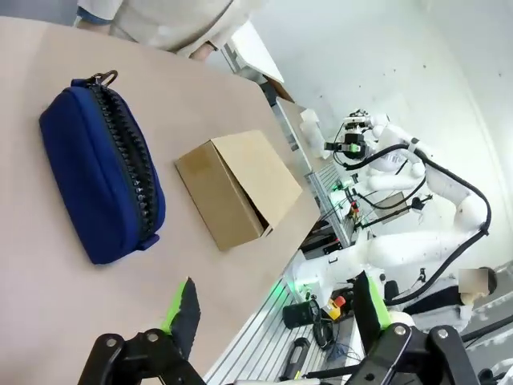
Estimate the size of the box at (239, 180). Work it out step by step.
Physical span ≈ 18.3 cm
Opposite edges: (217, 138), (268, 233)
Span in the image = √((268 − 217)² + (233 − 138)²) = 108 px
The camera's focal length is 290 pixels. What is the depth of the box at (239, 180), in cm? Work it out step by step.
Distance from the camera = focal length × physical span / span in the image = 290 × 18.3 / 108 = 49.1 cm
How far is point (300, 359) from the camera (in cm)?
79.3
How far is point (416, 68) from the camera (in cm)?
272.6
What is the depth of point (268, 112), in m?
1.082
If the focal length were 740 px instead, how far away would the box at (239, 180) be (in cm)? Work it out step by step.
Distance from the camera = focal length × physical span / span in the image = 740 × 18.3 / 108 = 125.4 cm
